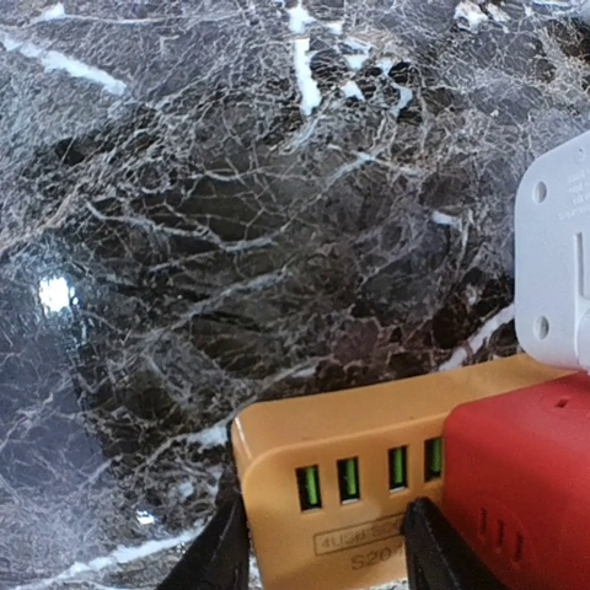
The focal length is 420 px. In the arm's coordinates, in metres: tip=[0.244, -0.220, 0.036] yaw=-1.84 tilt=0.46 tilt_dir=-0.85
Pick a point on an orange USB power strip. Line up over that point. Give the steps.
Orange USB power strip: at (333, 466)
Spot straight below the gripper: (331, 520)
Error right in the image ≈ -0.001 m
Error up in the image ≈ 0.017 m
Image right, in the arm's axes = (cos(yaw), sin(yaw)) = (cos(-1.84), sin(-1.84)) = (-0.266, -0.964)
Image up, in the arm's axes = (-sin(yaw), cos(yaw)) = (0.964, -0.266)
Move = error right · image right + error up · image up = -0.001 · (-0.266, -0.964) + 0.017 · (0.964, -0.266) = (0.017, -0.004) m
Target = tip + move = (0.244, -0.220) + (0.017, -0.004) = (0.261, -0.224) m
Length of the move = √(0.017² + (-0.004)²) = 0.017 m
Already lined up (within 0.02 m)? 0.017 < 0.02, so yes
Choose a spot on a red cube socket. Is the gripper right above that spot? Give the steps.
Red cube socket: at (579, 488)
Spot straight below the gripper: (331, 520)
Error right in the image ≈ 0.027 m
Error up in the image ≈ 0.026 m
Image right, in the arm's axes = (cos(yaw), sin(yaw)) = (cos(-1.84), sin(-1.84)) = (-0.266, -0.964)
Image up, in the arm's axes = (-sin(yaw), cos(yaw)) = (0.964, -0.266)
Move = error right · image right + error up · image up = 0.027 · (-0.266, -0.964) + 0.026 · (0.964, -0.266) = (0.018, -0.033) m
Target = tip + move = (0.244, -0.220) + (0.018, -0.033) = (0.262, -0.253) m
Length of the move = √(0.018² + (-0.033)²) = 0.038 m
Lined up (within 0.02 m)? 0.038 ≥ 0.02, so no
